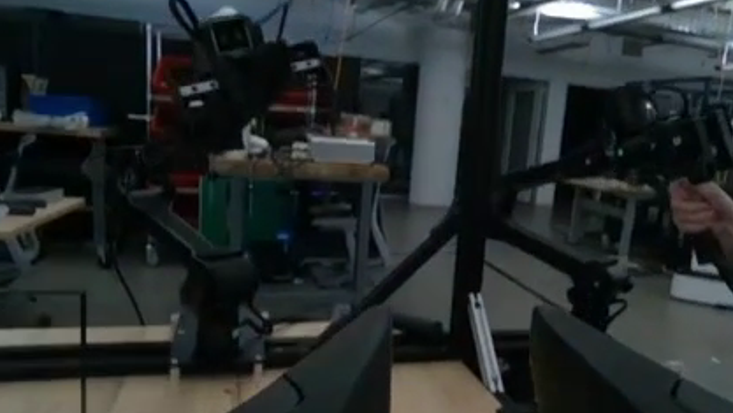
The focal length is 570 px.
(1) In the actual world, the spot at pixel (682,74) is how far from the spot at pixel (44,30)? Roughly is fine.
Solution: ~5.5 meters
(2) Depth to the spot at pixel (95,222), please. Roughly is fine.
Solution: The camera is 4.2 meters from the spot at pixel (95,222).
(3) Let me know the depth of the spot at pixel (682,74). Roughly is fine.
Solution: Maybe 5.2 meters.
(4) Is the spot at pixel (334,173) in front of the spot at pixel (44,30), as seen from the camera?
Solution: Yep
